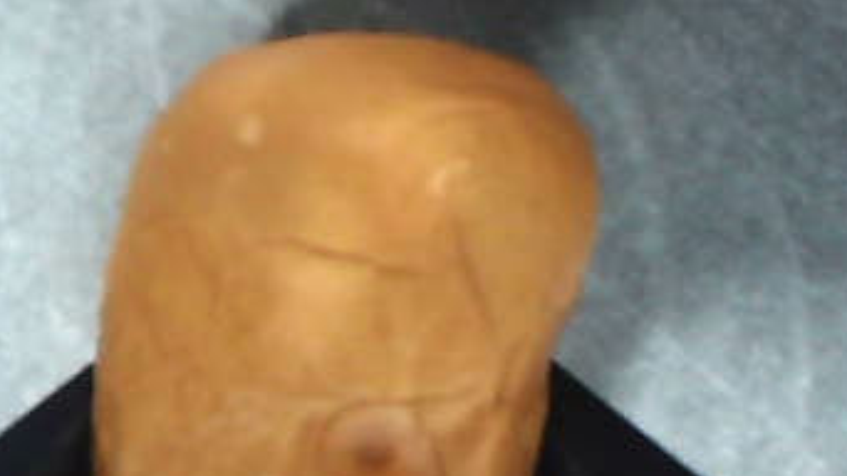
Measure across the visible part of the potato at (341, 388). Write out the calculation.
Actual span ≈ 4.2 cm
Edge pixels: (98, 366), (545, 407)
Span in pixels = √((545 − 98)² + (407 − 366)²) = 449 px
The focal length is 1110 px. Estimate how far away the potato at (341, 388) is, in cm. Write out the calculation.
Distance from the camera = focal length × actual span ÷ span in pixels = 1110 × 4.2 ÷ 449 = 10.4 cm
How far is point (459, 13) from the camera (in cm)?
13.4
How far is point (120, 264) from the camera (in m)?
0.109
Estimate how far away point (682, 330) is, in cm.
14.3
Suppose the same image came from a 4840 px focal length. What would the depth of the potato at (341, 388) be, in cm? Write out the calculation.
Distance from the camera = focal length × actual span ÷ span in pixels = 4840 × 4.2 ÷ 449 = 45.3 cm
